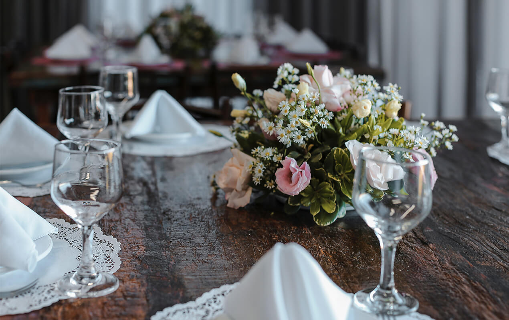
| direct distance the tall wine glass @ x=390, y=215–the folded white napkin @ x=164, y=118 (feet) | 2.4 |
| the folded white napkin @ x=164, y=118 distance from viewpoint (feet) | 5.2 |
| the flower arrangement @ x=319, y=138 estimated length (feet) | 1.1 |
| physical length of the tall wine glass @ x=390, y=215 (feet) | 0.6 |
| depth at the flower arrangement @ x=319, y=138 (feet) | 3.9 |
